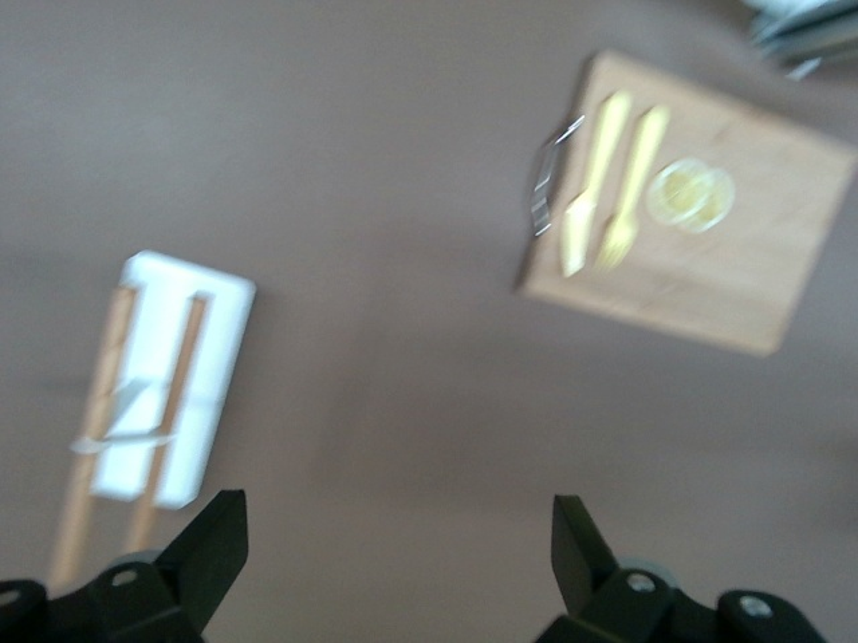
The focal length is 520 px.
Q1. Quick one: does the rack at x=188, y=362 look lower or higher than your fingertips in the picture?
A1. higher

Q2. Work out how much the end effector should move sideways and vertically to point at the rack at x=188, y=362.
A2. left 7.0 in, up 0.6 in

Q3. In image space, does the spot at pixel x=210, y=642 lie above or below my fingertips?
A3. below

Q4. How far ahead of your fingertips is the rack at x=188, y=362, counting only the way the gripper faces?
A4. about 9.2 in

